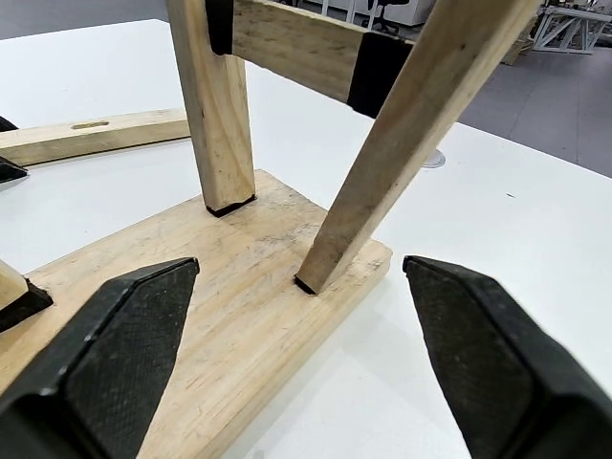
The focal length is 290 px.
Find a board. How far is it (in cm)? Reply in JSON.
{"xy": [253, 325], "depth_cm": 15.3}
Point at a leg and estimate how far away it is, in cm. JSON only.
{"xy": [213, 83], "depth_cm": 16.3}
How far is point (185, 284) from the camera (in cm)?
9.2
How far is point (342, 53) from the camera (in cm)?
11.8
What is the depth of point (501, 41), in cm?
8.0
